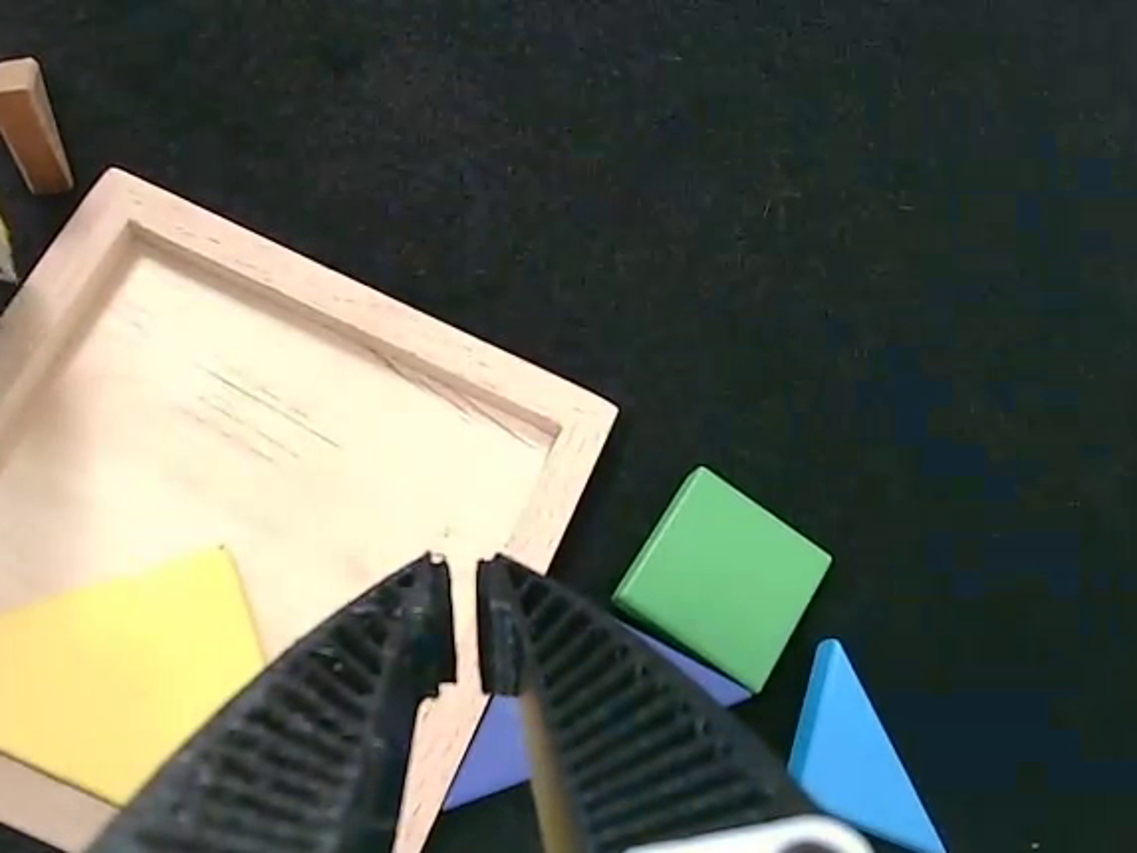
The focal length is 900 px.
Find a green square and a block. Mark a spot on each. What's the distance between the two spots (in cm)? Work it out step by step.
Green square: at (723, 576), depth ~ 19.1 cm
Block: at (30, 123), depth ~ 17.7 cm
Gap in the image plane ~ 16.6 cm
Depth gap = 19.1 - 17.7 = 1.4 cm
Total distance = sqrt(gap in the image plane**2 + depth gap**2) = sqrt(16.6**2 + 1.4**2) = 16.7 cm
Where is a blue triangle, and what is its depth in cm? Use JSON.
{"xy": [858, 754], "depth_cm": 18.6}
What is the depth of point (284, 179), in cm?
20.7
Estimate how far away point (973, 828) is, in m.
0.194
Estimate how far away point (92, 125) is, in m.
0.203
